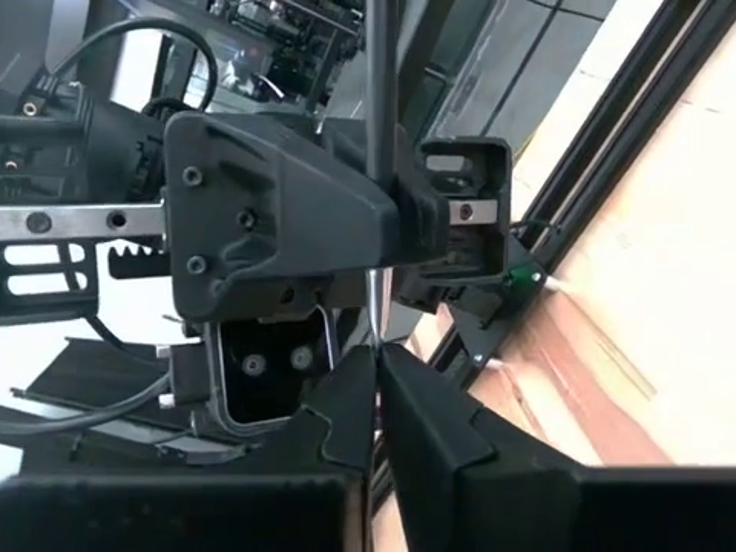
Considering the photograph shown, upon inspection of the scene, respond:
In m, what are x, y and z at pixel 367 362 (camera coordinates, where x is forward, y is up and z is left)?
(0.093, -0.016, 0.000)

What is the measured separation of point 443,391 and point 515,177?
608 millimetres

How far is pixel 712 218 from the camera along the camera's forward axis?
37.6cm

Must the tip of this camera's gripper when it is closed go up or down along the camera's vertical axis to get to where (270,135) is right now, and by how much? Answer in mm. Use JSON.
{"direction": "up", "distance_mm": 54}

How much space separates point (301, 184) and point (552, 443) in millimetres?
405

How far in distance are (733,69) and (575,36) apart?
1771 millimetres

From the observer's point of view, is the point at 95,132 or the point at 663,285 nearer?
the point at 95,132

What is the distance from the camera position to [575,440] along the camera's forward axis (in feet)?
1.369

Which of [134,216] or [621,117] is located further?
[621,117]

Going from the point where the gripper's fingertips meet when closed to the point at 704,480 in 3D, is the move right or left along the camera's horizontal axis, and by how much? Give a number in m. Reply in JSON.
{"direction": "right", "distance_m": 0.020}

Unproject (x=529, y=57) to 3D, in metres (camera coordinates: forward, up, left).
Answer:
(2.217, 0.956, -0.704)

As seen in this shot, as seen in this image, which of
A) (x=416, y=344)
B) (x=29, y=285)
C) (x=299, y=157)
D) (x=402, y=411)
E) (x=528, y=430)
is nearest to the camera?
(x=402, y=411)

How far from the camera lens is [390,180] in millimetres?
100

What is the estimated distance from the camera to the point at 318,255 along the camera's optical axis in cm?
11.3

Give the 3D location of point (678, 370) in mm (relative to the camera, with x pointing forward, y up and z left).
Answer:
(358, -66, -216)

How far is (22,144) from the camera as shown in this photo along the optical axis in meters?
0.133

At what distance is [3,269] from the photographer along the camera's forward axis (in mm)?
128

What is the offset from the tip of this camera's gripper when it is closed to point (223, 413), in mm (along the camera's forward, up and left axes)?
(61, -29, 54)

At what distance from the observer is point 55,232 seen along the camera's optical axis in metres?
0.130

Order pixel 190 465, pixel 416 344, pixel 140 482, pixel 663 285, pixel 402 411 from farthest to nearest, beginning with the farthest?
pixel 416 344, pixel 190 465, pixel 663 285, pixel 402 411, pixel 140 482

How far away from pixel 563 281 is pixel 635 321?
10.1cm

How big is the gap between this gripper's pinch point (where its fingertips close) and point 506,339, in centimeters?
46.6

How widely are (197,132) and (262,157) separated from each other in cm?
2.0

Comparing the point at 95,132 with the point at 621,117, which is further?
the point at 621,117

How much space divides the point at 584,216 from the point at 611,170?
0.047 m

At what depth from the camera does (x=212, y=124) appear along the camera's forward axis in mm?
129

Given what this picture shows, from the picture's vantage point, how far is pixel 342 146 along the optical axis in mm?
133
